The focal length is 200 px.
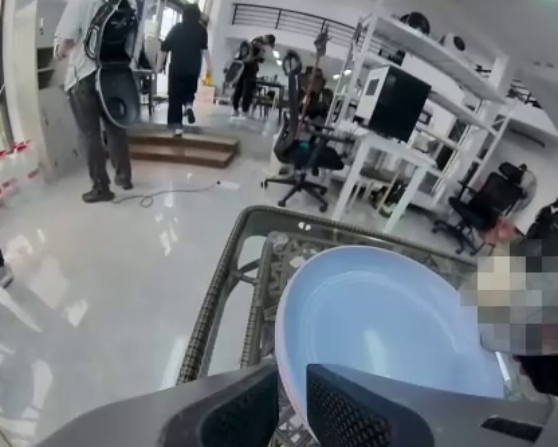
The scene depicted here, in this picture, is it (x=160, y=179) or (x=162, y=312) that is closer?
(x=162, y=312)

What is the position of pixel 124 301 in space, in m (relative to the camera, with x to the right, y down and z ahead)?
(-0.781, 0.351, 0.832)

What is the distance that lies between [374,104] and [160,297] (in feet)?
5.713

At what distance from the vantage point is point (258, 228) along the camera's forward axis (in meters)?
0.321

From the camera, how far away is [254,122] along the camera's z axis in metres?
3.316

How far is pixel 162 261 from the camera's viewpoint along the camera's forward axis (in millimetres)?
1076

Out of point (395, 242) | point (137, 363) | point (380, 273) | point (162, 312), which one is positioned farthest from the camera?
point (162, 312)

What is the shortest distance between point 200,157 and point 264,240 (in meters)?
2.127

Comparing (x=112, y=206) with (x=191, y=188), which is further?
(x=191, y=188)

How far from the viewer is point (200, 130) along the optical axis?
8.464 feet

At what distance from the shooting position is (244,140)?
104.89 inches

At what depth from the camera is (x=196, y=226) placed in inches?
53.41

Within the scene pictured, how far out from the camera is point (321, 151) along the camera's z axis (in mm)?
1486

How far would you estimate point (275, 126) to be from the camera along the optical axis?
329.3 centimetres

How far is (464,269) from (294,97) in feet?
5.010

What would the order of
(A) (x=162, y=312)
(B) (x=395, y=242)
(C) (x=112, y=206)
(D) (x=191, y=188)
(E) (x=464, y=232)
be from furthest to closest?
(E) (x=464, y=232) → (D) (x=191, y=188) → (C) (x=112, y=206) → (A) (x=162, y=312) → (B) (x=395, y=242)

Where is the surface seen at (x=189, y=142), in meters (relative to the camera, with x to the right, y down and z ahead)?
(-1.039, -0.973, 2.318)

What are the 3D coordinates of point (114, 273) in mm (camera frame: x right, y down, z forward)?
(-919, 234, 946)

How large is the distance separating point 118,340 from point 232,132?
2589mm

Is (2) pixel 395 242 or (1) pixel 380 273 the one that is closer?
(1) pixel 380 273

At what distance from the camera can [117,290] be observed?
86.8cm

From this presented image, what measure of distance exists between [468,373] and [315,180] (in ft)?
7.105

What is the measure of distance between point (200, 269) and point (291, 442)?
1076 mm
